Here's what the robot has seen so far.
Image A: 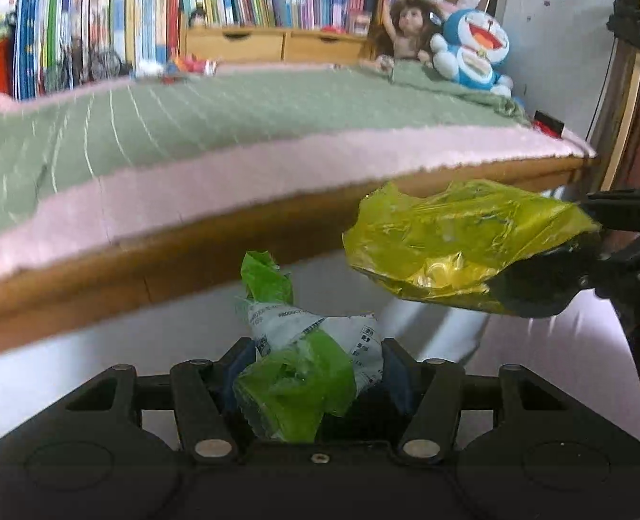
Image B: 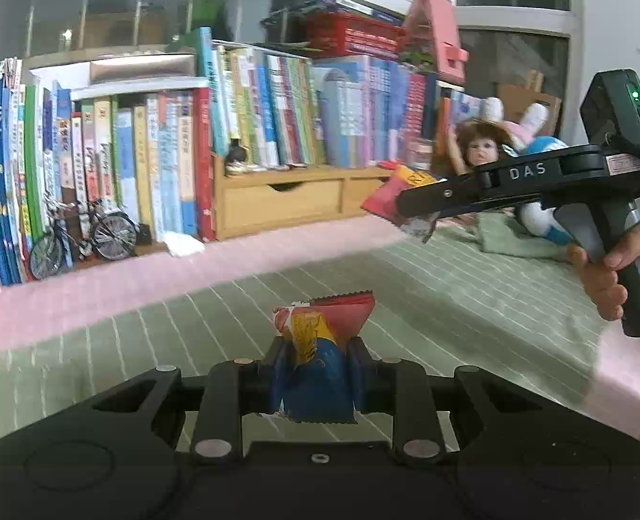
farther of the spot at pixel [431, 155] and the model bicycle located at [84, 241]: the spot at pixel [431, 155]
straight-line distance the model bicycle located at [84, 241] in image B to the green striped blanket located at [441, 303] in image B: 47 cm
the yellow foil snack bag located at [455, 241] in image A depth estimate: 16 cm
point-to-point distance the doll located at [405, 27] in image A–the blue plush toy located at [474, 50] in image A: 18 cm
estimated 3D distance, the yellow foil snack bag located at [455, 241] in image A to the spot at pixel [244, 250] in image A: 13 cm
